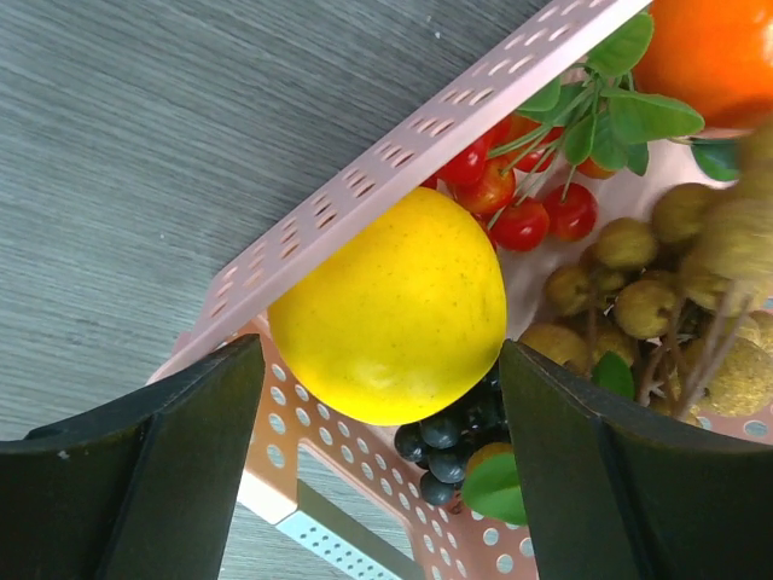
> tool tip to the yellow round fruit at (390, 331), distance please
0.8 inches
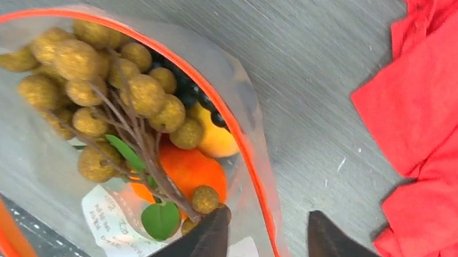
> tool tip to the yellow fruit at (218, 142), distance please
6.1 inches
